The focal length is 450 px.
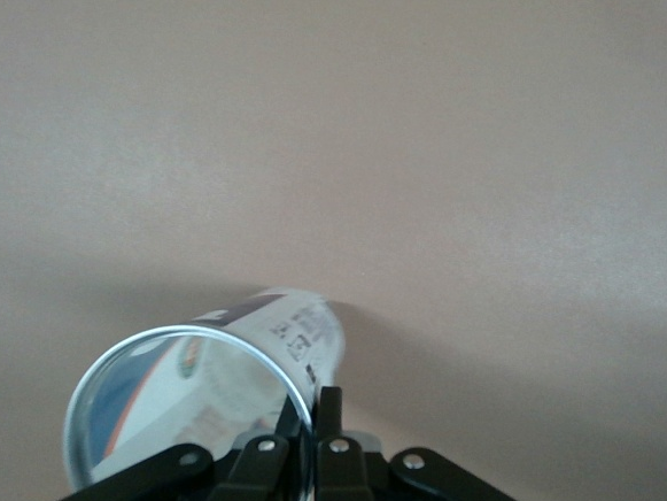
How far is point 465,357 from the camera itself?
34.7 centimetres

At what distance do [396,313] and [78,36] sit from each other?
1.183ft

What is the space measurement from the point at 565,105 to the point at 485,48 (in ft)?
0.256

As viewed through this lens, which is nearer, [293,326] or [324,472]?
[324,472]

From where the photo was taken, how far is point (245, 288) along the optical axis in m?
0.366

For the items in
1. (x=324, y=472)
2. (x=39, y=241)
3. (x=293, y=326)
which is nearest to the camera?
(x=324, y=472)

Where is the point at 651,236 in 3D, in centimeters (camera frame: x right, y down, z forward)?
(24.8, -1.1, 33.9)

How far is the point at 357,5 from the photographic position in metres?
0.369

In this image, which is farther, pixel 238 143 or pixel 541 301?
pixel 238 143

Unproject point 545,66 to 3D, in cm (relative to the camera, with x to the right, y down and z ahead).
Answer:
(16.9, -14.7, 35.3)

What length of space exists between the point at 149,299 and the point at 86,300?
5.6 centimetres

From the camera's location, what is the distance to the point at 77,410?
0.157 metres

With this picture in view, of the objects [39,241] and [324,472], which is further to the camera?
[39,241]

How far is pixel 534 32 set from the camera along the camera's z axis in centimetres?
35.5

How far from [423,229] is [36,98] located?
351 mm

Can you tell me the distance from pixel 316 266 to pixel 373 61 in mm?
173

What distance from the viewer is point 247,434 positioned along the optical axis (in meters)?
0.131

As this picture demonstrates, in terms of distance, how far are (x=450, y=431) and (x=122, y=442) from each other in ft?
0.847

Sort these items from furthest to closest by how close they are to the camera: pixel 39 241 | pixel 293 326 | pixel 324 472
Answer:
pixel 39 241 > pixel 293 326 > pixel 324 472

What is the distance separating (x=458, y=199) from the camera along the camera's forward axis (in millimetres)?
354

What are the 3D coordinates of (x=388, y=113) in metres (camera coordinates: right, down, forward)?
(0.045, -0.111, 0.363)

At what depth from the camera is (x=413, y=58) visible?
0.363 m

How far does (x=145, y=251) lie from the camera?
1.233ft
